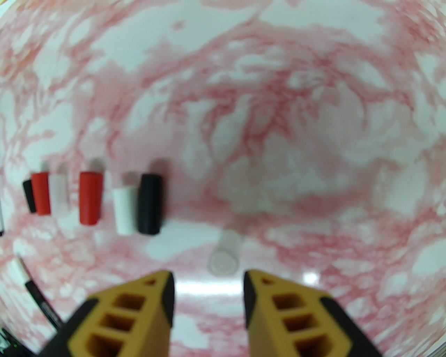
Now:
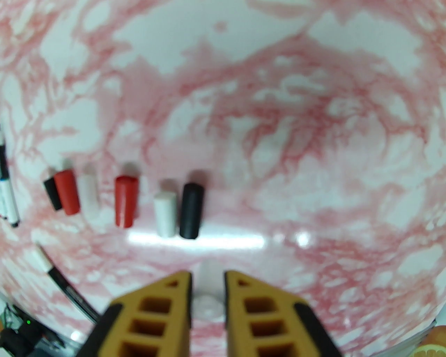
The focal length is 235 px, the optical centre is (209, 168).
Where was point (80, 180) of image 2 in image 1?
[51, 178]
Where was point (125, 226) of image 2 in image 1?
[88, 224]
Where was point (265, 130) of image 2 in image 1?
[223, 110]
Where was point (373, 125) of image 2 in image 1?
[344, 94]
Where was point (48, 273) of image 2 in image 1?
[26, 287]
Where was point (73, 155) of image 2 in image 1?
[50, 157]
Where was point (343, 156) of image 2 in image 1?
[315, 130]
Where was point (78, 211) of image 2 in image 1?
[49, 212]
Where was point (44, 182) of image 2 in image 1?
[23, 184]
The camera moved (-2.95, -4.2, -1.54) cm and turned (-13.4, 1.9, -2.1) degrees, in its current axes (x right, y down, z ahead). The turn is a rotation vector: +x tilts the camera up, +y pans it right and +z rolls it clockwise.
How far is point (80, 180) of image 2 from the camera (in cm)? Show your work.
Match in image 1: (51, 178)
Lens distortion: too large to triangulate
Depth by eye: about 16.4 cm
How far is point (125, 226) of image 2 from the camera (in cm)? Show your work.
Match in image 1: (88, 224)
Lens distortion: too large to triangulate
Depth by eye: about 16.4 cm
